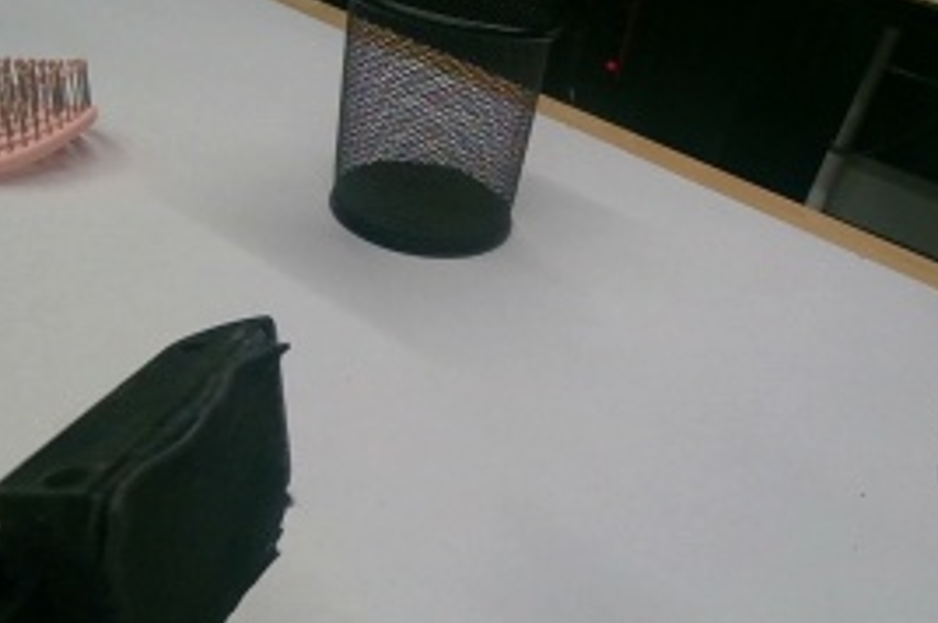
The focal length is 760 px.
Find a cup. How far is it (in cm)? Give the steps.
Position in the image: (439, 106)
Endpoints: (341, 93), (529, 135)
Span in the image = √((529 − 341)² + (135 − 93)²) = 193 px
Physical span ≈ 7.8 cm
Distance = focal length × physical span ÷ span in the image = 760 × 7.8 ÷ 193 = 30.7 cm
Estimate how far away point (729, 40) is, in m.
1.739
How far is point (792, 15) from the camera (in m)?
1.632
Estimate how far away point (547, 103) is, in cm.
60.1
